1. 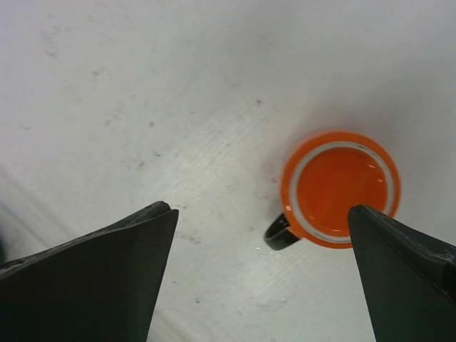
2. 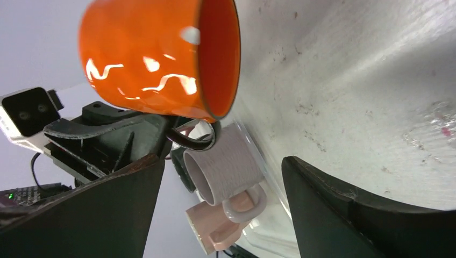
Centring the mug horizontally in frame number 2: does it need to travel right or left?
right
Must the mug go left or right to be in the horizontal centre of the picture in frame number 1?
left
